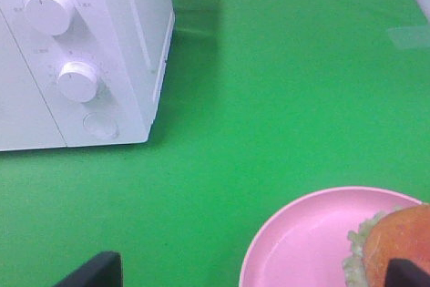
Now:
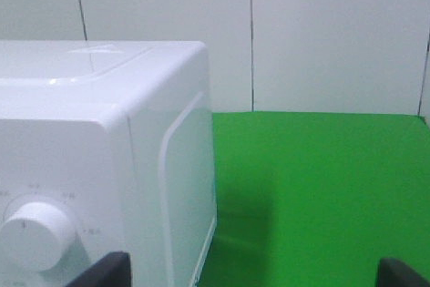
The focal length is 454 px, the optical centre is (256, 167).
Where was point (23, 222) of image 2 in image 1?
[39, 0]
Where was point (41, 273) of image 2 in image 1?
[57, 40]
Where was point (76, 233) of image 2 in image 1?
[74, 8]
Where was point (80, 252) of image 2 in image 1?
[80, 23]
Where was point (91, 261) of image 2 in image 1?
[89, 29]
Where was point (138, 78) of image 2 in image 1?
out of view
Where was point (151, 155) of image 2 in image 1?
out of view
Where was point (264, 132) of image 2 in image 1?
out of view
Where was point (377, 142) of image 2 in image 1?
out of view
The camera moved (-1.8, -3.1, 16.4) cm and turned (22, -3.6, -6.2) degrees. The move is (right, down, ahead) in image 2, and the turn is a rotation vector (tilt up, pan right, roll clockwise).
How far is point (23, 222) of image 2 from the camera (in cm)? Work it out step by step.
In image 1: (39, 0)
Lens distortion: small
Corrected for the turn = (39, 0) rotated by (-22, 3.6, 6.2) degrees = (95, 164)
Shift in x = 95 - 23 = 72 px
Pixels from centre = 95 - 256 = -161 px
Depth = (focal length * move right - pixels from centre * move ahead) / shift = (454 * (-1.8) - (-161) * 16.4) / 72 = (-817.2 - (-2640.4)) / 72 = 1823.2 / 72 = 25.3 cm
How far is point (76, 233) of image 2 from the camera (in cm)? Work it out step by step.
In image 1: (74, 8)
Lens distortion: small
Corrected for the turn = (74, 8) rotated by (-22, 3.6, 6.2) degrees = (124, 174)
Shift in y = 174 - 233 = -59 px
Pixels from centre = 174 - 167 = 7 px
Depth = (focal length * move down - pixels from centre * move ahead) / shift = (454 * (-3.1) - 7 * 16.4) / (-59) = (-1407.4 - 114.8) / (-59) = -1522.2 / (-59) = 25.8 cm
